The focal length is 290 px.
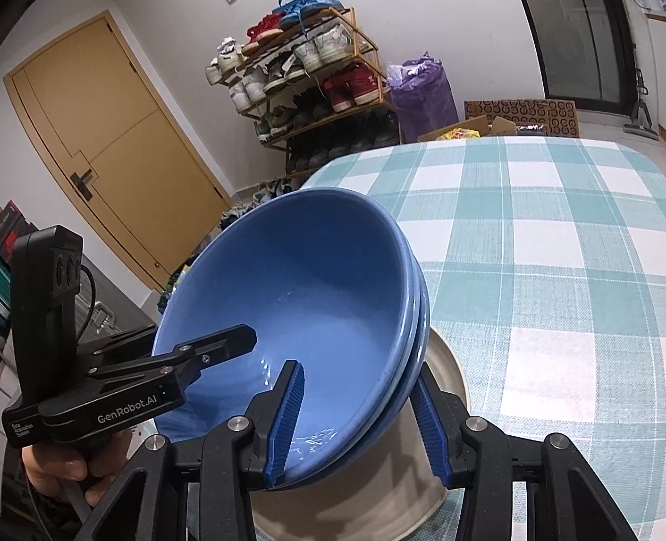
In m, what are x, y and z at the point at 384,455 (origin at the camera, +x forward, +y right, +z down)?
(0.156, 0.031, 0.118)

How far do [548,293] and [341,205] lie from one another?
19.7cm

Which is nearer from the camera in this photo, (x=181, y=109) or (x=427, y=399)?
(x=427, y=399)

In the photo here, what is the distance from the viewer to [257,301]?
215mm

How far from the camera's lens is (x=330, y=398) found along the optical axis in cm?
16.6

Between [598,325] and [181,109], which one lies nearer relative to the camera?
[598,325]

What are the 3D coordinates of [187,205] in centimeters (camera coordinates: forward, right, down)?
(189.3, -106.3, -49.2)

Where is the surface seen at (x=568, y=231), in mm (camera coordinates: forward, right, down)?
(238, 252, -50)

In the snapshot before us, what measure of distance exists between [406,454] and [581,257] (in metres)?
0.246

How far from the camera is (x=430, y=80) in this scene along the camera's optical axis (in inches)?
30.32

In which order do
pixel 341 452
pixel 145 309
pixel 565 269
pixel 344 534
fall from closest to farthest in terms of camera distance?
pixel 341 452, pixel 344 534, pixel 565 269, pixel 145 309

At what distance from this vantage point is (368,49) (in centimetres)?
94.1

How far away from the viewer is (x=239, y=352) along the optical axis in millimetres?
174

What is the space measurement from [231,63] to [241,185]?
1207 mm

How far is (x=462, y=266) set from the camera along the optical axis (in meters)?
0.275

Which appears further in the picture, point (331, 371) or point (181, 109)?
point (181, 109)

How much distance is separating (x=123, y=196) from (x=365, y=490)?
6.687 feet

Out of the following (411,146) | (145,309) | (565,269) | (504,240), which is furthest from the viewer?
(145,309)

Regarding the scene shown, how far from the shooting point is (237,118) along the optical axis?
1.634 m

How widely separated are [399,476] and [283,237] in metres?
0.178

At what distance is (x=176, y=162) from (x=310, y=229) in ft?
6.842

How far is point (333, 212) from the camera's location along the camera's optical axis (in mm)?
176

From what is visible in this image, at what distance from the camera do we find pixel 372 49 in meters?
0.947
